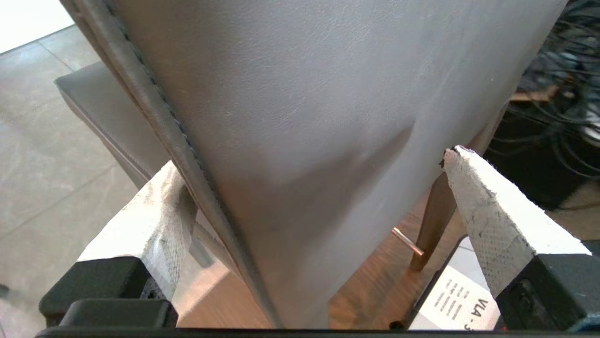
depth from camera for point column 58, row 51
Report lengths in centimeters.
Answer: Maybe 161.1 centimeters.
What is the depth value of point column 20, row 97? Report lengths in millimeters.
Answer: About 1358 millimeters from the camera.
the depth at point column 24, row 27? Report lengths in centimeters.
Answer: That's 156.8 centimeters.
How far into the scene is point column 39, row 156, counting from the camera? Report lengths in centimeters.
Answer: Maybe 110.1 centimeters.
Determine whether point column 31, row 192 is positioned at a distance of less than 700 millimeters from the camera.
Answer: No
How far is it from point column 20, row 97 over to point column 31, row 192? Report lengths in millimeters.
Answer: Best guess: 672 millimeters.
